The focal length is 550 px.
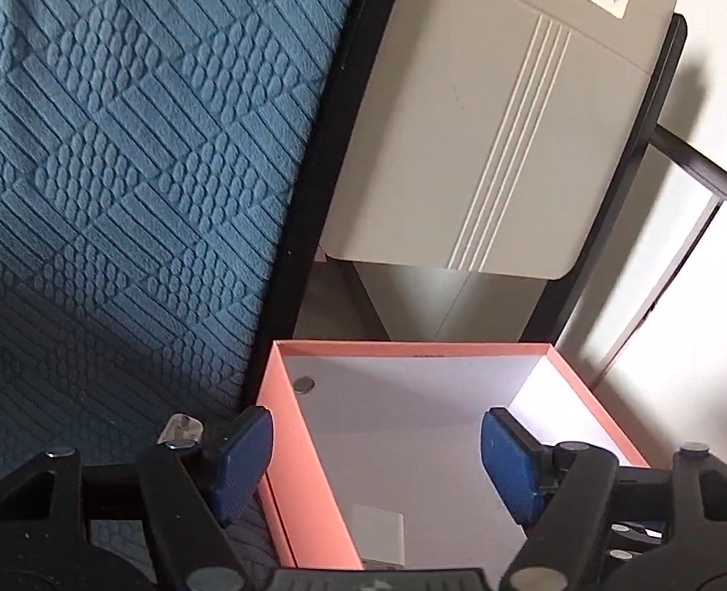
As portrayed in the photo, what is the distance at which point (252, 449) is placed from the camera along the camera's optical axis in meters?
0.115

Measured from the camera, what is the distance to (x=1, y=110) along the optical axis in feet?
0.961

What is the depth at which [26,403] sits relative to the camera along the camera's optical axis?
406 millimetres

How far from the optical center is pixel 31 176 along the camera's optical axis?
0.326m

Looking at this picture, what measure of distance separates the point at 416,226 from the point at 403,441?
221mm

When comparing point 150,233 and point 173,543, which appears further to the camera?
point 150,233

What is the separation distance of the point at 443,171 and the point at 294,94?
0.141 meters

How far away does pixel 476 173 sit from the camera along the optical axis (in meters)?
0.446

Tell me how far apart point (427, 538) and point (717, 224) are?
1.532 feet

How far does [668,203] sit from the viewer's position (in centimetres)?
59.4

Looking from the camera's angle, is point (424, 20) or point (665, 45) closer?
point (424, 20)

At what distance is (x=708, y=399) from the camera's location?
53.1 centimetres

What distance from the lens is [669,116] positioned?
0.591 m

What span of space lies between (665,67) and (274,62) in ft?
1.242

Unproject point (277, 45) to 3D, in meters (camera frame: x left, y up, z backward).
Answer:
(0.058, 0.166, -0.336)

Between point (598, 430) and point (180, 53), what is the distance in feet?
1.589

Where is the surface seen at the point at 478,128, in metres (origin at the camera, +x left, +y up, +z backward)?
(-0.092, 0.135, -0.423)

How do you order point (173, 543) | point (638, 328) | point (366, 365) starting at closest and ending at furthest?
point (173, 543) < point (366, 365) < point (638, 328)

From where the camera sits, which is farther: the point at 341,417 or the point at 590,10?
the point at 341,417

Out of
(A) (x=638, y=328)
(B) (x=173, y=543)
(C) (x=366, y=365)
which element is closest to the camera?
(B) (x=173, y=543)

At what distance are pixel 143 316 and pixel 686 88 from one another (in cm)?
65.6

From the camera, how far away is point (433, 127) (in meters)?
0.408

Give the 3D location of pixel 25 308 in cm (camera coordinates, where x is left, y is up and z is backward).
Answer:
(26.7, -1.0, -37.4)
